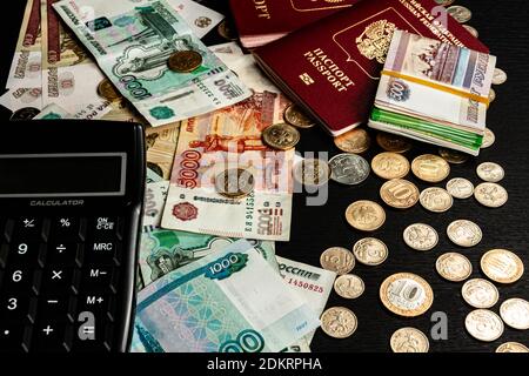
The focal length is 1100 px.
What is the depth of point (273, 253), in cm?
58.7
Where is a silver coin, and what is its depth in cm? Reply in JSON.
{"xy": [348, 168], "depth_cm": 62.3}
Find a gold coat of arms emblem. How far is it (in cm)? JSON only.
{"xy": [376, 40], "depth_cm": 67.4}
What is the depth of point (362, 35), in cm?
67.6
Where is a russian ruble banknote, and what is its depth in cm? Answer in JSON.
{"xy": [221, 308], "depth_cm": 56.5}
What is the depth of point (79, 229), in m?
0.559
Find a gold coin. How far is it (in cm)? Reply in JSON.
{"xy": [406, 294], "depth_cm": 56.9}
